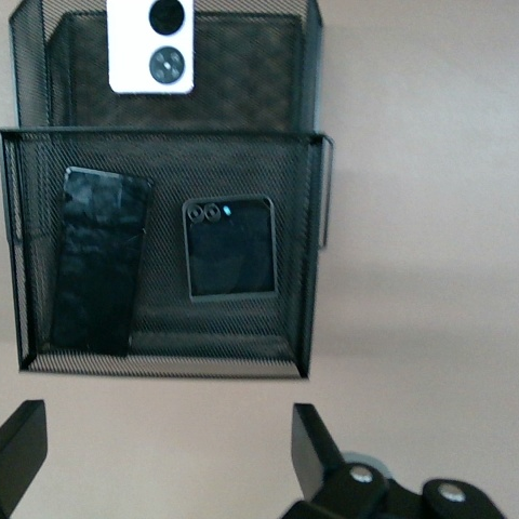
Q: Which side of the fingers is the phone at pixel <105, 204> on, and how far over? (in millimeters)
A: About 65 mm left.
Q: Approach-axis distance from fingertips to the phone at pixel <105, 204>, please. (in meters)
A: Around 0.188 m forward.
